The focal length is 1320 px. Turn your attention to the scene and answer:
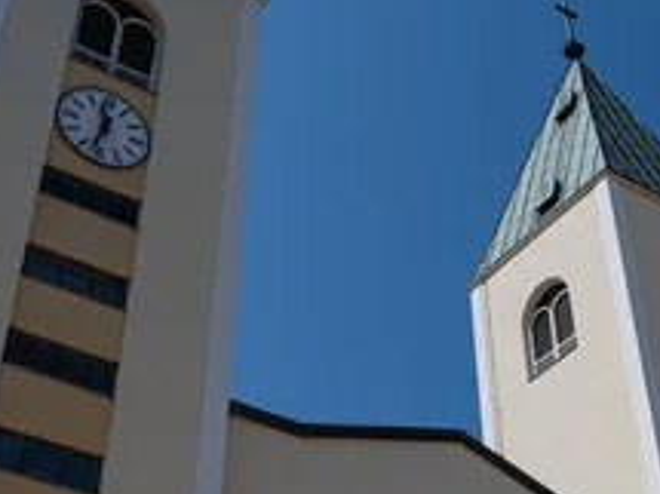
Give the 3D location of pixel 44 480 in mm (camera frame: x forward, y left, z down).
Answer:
(16296, 3497, 2858)

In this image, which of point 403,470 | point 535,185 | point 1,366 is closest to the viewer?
point 1,366

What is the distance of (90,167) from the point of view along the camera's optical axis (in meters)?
20.0

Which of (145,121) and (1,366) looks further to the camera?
(145,121)

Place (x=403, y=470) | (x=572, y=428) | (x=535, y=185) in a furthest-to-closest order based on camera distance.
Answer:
(x=535, y=185) > (x=572, y=428) > (x=403, y=470)

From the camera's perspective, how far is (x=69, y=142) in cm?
2004

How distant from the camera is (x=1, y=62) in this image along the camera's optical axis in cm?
2018

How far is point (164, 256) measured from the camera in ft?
64.3

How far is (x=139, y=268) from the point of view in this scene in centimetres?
1923

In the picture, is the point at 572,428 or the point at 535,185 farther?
the point at 535,185

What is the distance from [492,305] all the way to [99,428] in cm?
1519

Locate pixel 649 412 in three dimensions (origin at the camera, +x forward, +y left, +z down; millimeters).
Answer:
(24301, -5890, 3057)

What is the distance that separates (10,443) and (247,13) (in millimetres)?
10686

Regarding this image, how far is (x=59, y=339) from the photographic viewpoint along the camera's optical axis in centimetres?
1777

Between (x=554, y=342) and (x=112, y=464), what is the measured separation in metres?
13.7

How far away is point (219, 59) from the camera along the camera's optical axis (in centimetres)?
2315

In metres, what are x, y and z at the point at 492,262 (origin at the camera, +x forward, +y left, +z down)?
(31.31, -3.86, 0.36)

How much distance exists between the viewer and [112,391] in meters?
17.7

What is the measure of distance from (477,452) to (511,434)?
268 inches

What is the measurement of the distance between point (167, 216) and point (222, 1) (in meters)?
5.67

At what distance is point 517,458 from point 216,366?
35.7ft

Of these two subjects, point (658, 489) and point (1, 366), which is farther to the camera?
point (658, 489)

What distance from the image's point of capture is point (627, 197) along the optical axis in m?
28.2
